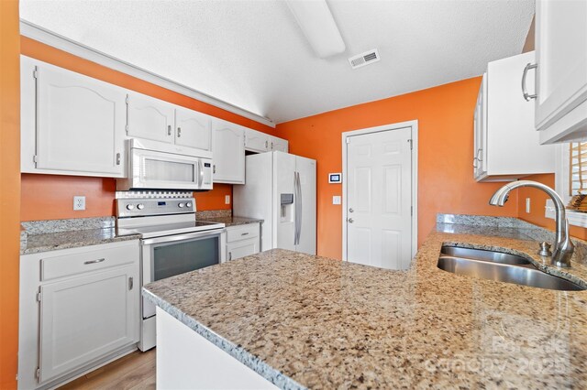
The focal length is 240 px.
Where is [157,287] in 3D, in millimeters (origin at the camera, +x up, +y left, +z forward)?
(-283, 414, 720)

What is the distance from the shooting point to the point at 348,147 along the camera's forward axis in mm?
3248

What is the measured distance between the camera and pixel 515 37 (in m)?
1.97

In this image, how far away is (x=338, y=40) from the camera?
206cm

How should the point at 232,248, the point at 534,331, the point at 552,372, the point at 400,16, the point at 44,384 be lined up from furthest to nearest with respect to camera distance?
the point at 232,248 > the point at 400,16 > the point at 44,384 > the point at 534,331 > the point at 552,372

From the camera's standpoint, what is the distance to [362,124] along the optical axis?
3152 millimetres

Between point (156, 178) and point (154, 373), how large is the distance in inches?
60.1

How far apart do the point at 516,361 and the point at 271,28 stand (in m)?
2.45

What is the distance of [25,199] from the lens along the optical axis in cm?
174

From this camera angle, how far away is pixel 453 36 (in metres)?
1.99

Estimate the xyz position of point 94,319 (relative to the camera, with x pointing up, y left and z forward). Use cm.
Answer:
(-86, 137, 163)

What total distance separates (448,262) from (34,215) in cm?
288

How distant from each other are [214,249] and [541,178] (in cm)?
269

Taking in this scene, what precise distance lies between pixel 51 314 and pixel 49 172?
0.95 m

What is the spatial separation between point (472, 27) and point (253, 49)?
1.87 meters

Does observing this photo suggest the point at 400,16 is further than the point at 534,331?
Yes

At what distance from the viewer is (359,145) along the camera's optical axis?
315cm

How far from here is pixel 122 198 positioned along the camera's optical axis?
2178 millimetres

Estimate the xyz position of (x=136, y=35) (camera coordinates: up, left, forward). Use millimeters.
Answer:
(1359, 1335, 2012)

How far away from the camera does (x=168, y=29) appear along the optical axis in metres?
2.01

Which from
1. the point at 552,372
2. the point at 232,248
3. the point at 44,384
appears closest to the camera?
the point at 552,372

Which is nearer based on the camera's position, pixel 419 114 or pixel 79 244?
pixel 79 244

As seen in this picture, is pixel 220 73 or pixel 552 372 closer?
pixel 552 372
